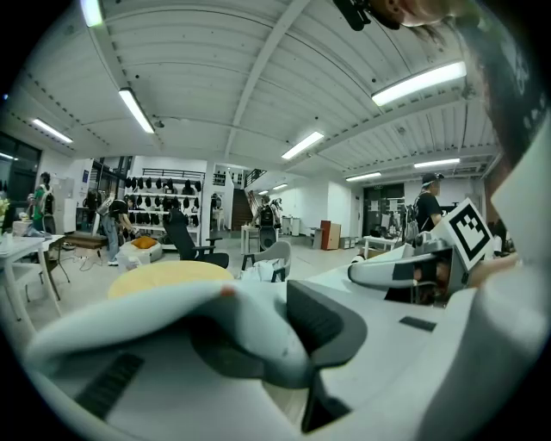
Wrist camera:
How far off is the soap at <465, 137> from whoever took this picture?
The camera can't see the soap from here.

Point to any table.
<167, 276>

